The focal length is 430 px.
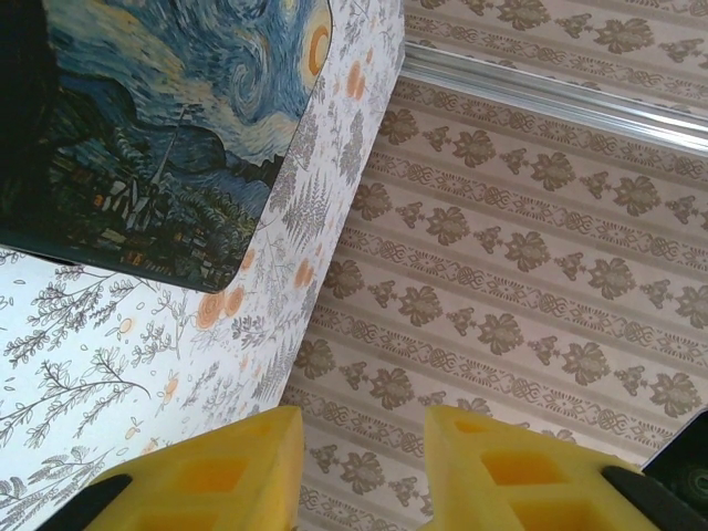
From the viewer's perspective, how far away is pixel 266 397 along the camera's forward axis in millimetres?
581

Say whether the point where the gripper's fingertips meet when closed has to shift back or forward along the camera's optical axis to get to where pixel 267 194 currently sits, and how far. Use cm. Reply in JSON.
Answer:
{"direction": "forward", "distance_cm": 8.9}

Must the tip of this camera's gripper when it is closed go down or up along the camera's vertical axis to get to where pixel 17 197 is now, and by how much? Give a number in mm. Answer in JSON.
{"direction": "up", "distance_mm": 47}

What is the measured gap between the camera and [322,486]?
2.249 feet

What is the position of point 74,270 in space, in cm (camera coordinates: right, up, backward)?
(-12.8, -0.2, -19.3)

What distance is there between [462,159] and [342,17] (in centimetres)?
39.3

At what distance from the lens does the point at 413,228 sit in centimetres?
72.7

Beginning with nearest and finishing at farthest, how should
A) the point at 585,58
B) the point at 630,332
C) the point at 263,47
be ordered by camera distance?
the point at 263,47
the point at 585,58
the point at 630,332

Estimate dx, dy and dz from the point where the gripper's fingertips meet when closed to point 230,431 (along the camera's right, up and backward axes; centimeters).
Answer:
(-2.5, 0.5, 1.7)

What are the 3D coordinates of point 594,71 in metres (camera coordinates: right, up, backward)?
(0.358, 0.295, -0.645)

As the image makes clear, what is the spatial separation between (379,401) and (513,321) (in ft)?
0.822

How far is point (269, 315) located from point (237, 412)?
0.380 ft

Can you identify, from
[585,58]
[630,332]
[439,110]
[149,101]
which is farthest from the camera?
[439,110]

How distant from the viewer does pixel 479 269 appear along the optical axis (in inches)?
27.81

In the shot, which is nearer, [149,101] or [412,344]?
[149,101]

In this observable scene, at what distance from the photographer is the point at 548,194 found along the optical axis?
0.709m

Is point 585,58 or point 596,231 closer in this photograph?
point 585,58

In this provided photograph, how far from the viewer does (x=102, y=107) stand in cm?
8.9

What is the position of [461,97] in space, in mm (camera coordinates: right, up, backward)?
(181, 293, -747)

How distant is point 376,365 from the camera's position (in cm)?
70.3

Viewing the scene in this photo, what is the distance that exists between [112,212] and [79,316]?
133mm

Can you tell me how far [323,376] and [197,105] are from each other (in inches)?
24.91

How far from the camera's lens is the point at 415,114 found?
0.752m

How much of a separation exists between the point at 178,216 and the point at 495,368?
0.644 metres

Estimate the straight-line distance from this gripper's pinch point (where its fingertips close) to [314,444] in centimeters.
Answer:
65.7

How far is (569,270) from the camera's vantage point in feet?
2.264

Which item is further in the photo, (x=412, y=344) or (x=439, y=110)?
(x=439, y=110)
